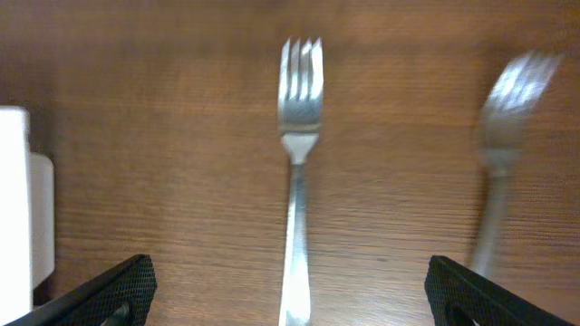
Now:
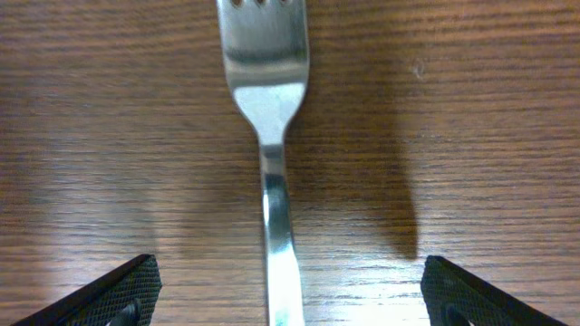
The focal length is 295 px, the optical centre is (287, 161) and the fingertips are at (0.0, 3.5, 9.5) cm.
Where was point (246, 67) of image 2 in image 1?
[289, 126]
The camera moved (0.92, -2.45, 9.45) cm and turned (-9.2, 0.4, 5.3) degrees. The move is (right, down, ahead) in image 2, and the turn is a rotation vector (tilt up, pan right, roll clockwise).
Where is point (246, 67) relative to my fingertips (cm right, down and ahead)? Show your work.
Same point in image 1: (289, 126)
Lens distortion: small
With the camera's turn undone = (289, 126) rotated by (9.2, -0.4, -5.3) degrees = (281, 77)
Shift in x = 281 - 246 = 35 px
Pixels from centre = 281 - 287 = -6 px
Depth = (focal length * move right - pixels from centre * move ahead) / shift = (295 * 0.92 - (-6) * 9.45) / 35 = (271.4 - (-56.7)) / 35 = 328.1 / 35 = 9.4 cm
Right of the camera = (x - centre x) * depth / focal length = (246 - 287) * 9.4 / 295 = -1.3 cm
Down from the camera = (y - centre y) * depth / focal length = (67 - 161) * 9.4 / 295 = -3.0 cm
From the fingertips = (right, down, depth) - fingertips = (-1.3, -3.0, 9.4) - (0.0, 3.5, 9.5) = (-1.3, -6.5, -0.1) cm
Between the fingers? no
